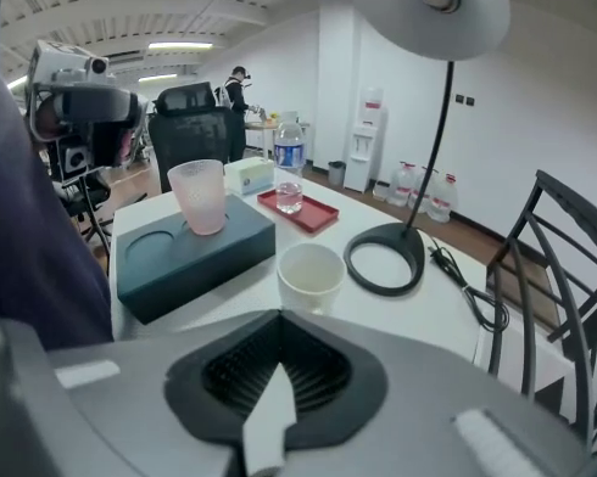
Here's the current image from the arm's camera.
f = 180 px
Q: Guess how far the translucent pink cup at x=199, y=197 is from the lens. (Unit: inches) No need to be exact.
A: Somewhere near 9 inches.
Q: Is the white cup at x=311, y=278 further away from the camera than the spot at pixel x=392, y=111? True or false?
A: False.
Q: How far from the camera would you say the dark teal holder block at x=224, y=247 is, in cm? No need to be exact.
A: That's 24 centimetres.
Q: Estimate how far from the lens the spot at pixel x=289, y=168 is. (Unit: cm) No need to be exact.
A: 37 centimetres.
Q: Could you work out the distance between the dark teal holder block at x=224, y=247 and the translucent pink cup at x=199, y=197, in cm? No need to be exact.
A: 8 centimetres
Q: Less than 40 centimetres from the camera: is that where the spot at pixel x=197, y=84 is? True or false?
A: False.
